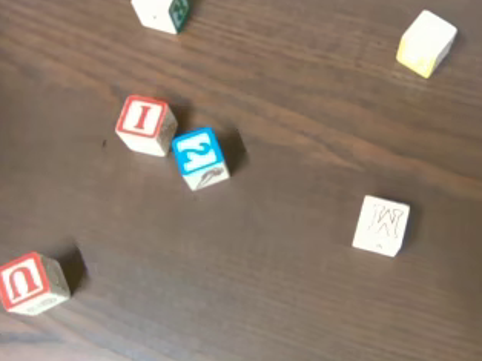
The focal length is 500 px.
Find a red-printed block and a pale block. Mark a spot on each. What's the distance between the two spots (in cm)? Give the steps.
Red-printed block: pixel (148, 123), depth ≈ 34.9 cm
Pale block: pixel (381, 231), depth ≈ 32.4 cm
Offset across the image ≈ 17.6 cm
Depth offset = 34.9 - 32.4 = 2.5 cm
Distance = √(offset across the image² + depth offset²) = √(17.6² + 2.5²) = 17.8 cm
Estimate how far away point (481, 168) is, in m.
0.364
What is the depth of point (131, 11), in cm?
41.1
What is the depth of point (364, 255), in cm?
35.0
